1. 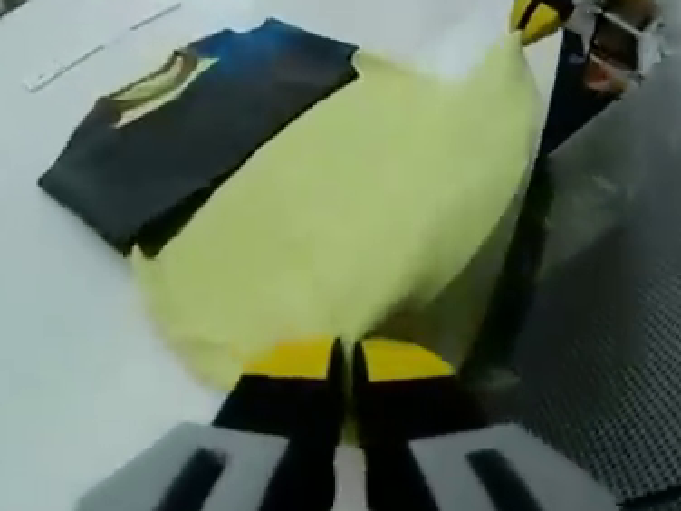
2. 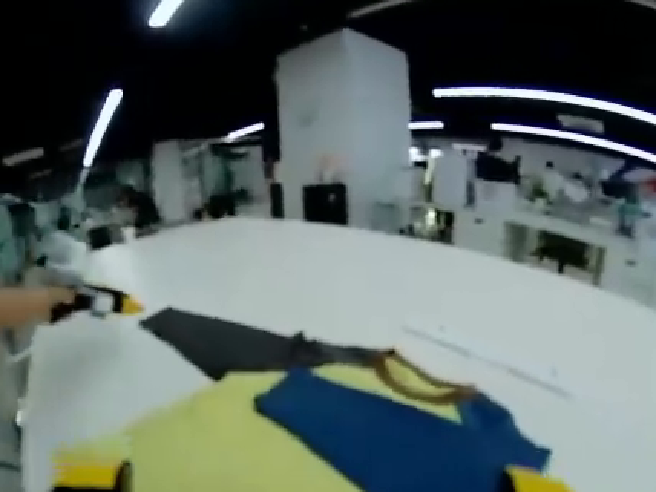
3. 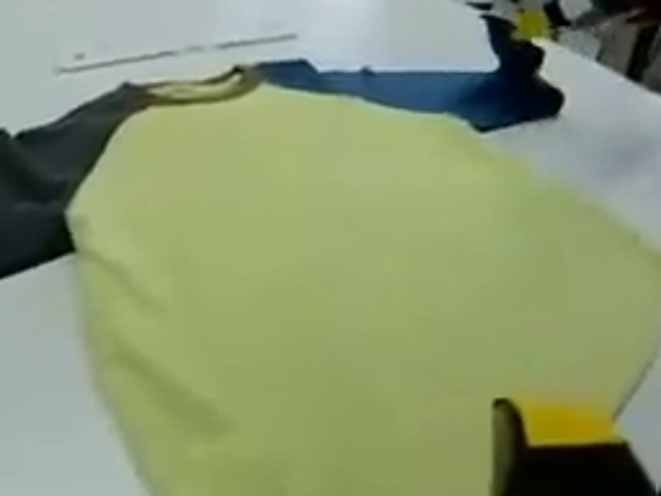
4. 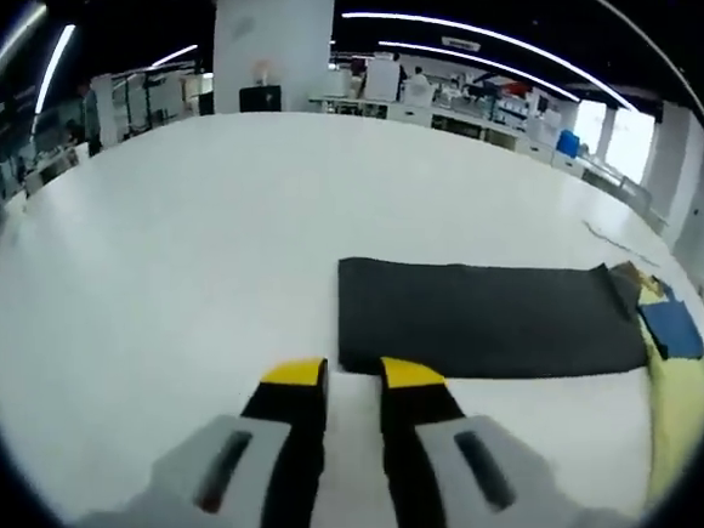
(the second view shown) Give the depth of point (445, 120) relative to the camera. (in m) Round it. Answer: about 5.96m
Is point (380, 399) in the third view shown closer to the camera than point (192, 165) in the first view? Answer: yes
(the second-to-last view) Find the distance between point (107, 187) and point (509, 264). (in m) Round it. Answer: about 0.26m
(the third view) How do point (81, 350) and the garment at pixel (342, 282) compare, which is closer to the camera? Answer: point (81, 350)
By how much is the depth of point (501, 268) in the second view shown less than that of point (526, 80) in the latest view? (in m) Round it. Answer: 3.13m
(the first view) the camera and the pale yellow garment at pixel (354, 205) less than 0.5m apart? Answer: yes
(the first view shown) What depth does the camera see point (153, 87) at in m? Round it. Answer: about 0.35m
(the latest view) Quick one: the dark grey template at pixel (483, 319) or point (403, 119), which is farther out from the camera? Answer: point (403, 119)
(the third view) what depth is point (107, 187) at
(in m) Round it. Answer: about 0.33m
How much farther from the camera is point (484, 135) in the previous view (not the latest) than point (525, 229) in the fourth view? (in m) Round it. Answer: 0.21m
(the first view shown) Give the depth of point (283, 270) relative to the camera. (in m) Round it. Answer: about 0.24m
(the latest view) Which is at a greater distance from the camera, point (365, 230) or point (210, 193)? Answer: point (210, 193)
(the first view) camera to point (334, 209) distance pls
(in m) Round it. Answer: about 0.27m
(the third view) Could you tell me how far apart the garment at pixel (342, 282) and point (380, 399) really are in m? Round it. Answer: about 0.08m
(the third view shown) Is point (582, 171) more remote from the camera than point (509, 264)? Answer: yes
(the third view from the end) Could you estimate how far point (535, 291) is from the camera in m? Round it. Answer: about 0.66m
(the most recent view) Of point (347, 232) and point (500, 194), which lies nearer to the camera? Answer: point (347, 232)
